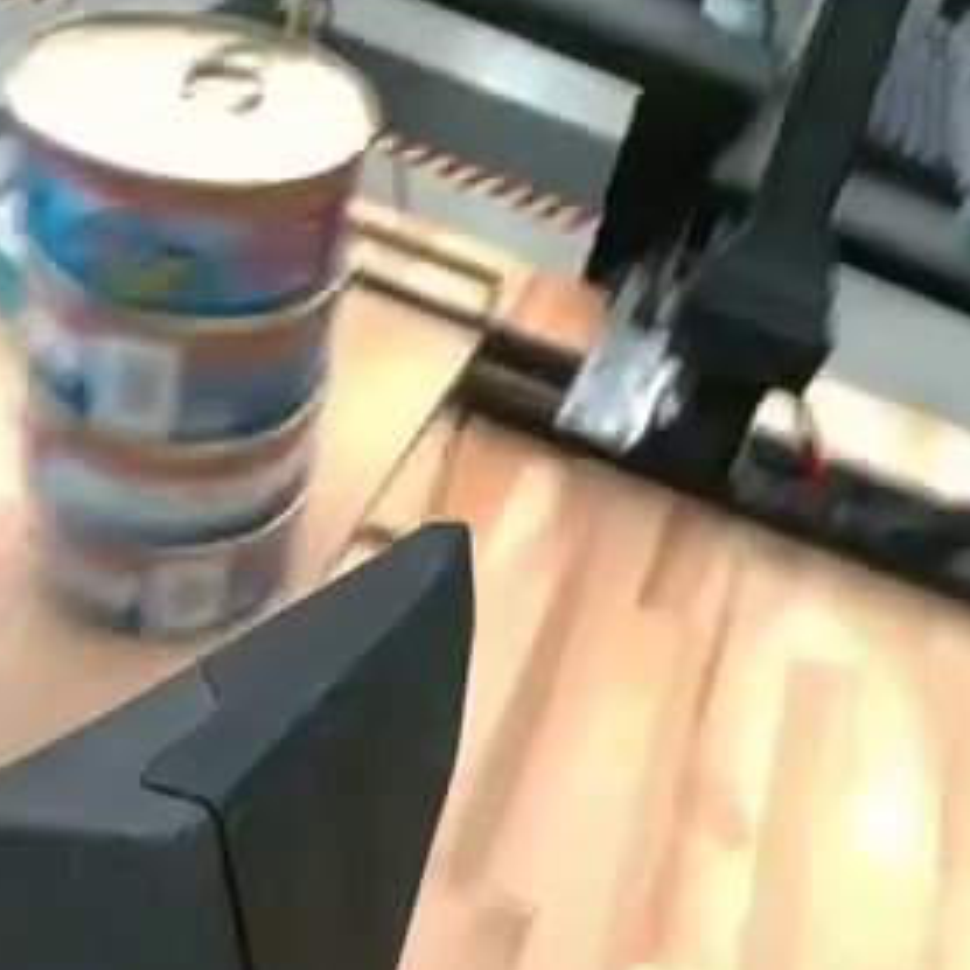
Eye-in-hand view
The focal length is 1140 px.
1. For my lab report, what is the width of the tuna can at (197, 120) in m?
0.073 metres.
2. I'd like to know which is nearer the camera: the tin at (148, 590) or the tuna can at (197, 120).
The tuna can.
